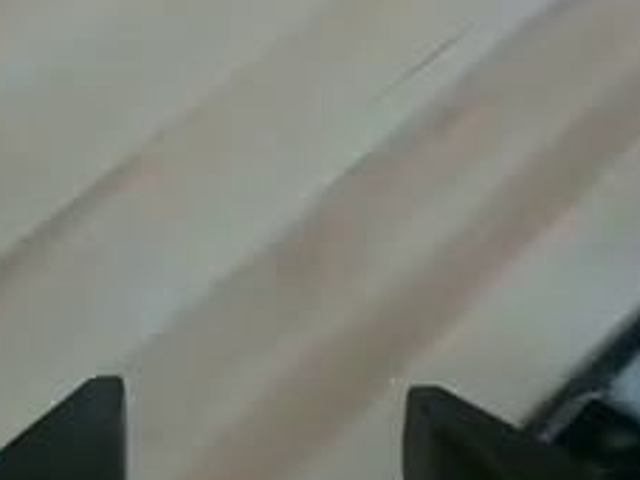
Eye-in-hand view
* **the spot at pixel column 226, row 334 z-depth:** 301 mm
* **camera-nearest of the spot at pixel column 66, row 168 and the spot at pixel column 215, row 312:** the spot at pixel column 66, row 168
* **the spot at pixel column 184, row 427 z distance from camera:** 299 mm
* **larger camera distance the spot at pixel column 477, row 441 or the spot at pixel column 238, row 286:** the spot at pixel column 238, row 286
* **range to the spot at pixel column 305, row 218:** 309 mm
* **dist the spot at pixel column 215, row 312 to the spot at pixel column 66, row 168:** 74 mm
* **straight-line distance the spot at pixel column 238, row 286 to the spot at pixel column 305, row 218:** 33 mm
